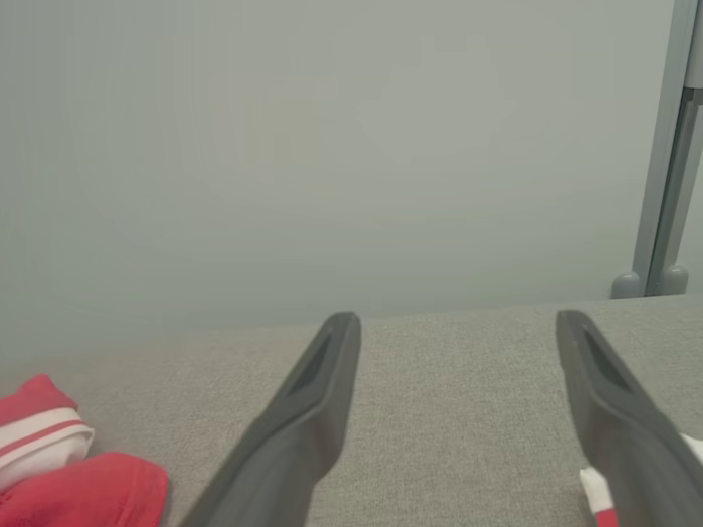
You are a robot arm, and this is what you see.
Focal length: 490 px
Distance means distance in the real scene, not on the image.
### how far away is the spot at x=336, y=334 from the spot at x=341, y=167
I get 53.9 cm.

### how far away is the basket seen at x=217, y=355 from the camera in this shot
I can't find the basket in this picture.

